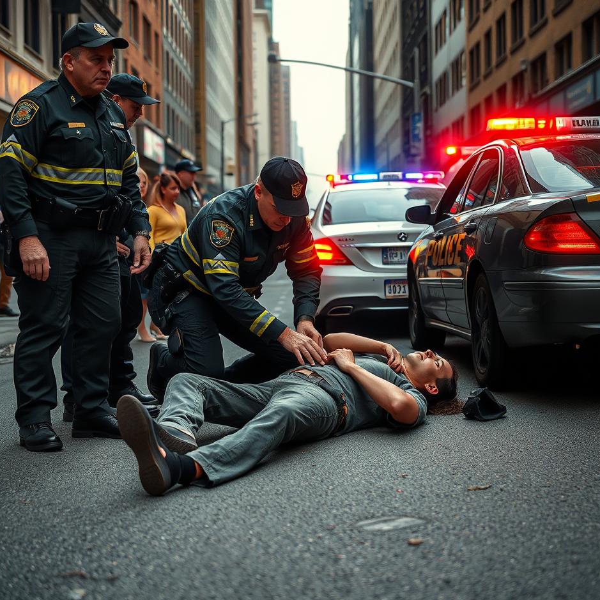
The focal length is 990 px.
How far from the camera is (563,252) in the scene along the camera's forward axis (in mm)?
5309

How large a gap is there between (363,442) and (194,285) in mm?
1329

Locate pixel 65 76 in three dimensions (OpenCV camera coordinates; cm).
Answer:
(-116, -110, 489)

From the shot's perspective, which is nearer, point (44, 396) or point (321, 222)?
point (44, 396)

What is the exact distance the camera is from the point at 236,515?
338cm

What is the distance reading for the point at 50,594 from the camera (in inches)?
105

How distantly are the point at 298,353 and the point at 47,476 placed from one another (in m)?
1.27

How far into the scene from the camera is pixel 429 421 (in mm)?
5173

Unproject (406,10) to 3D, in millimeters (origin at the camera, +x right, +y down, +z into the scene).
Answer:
(7603, -20748, 70727)

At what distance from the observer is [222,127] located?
250 ft

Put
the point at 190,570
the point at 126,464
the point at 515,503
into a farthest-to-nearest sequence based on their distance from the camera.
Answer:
the point at 126,464
the point at 515,503
the point at 190,570

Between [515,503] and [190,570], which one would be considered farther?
[515,503]

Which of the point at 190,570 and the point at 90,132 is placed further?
the point at 90,132

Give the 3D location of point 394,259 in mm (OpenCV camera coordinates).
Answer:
(899, -383, 9388)

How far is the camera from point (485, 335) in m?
6.10

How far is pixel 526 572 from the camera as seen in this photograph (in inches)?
108

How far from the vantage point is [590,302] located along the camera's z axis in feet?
17.2

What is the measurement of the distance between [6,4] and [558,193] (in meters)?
21.1

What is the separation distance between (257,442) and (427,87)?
55.2m

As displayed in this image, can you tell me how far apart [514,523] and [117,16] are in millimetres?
37121

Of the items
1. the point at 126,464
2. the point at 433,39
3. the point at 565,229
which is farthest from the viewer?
the point at 433,39

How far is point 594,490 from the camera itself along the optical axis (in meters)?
3.64

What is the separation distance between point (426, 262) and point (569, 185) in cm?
227
